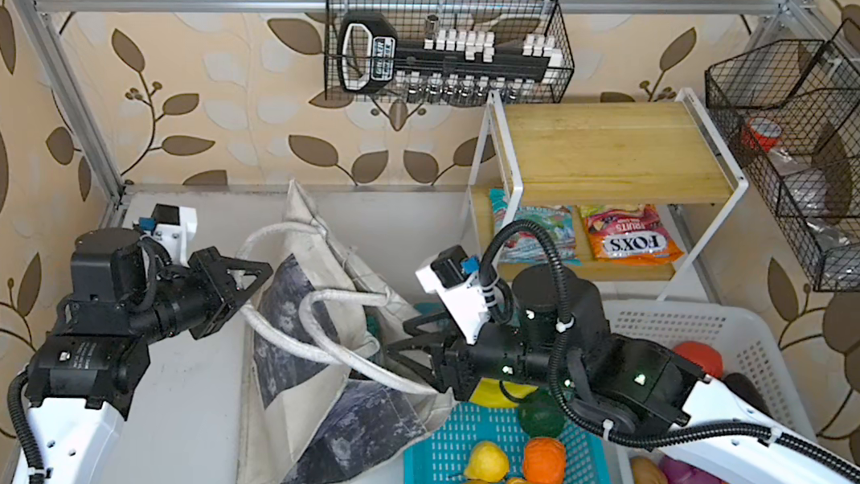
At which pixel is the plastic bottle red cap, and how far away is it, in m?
(800, 178), 0.715 m
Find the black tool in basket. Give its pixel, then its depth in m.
(370, 58), 0.854 m
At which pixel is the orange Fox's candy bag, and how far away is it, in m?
(620, 235), 0.906 m
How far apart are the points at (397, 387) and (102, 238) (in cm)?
35.3
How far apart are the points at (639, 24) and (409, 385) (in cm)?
73.4
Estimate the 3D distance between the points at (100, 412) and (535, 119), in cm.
69.4
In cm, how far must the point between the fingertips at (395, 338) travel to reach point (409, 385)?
5.7
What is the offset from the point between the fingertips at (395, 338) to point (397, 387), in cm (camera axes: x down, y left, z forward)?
5.7, -0.2, 0.7
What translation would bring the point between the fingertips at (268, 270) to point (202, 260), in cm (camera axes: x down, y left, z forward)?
-1.3, 5.3, -9.3
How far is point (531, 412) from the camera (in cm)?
86.8
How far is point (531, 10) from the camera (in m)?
0.933
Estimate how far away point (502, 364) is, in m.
0.573
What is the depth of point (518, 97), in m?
0.898
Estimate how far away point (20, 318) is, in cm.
95.8
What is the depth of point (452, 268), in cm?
56.7
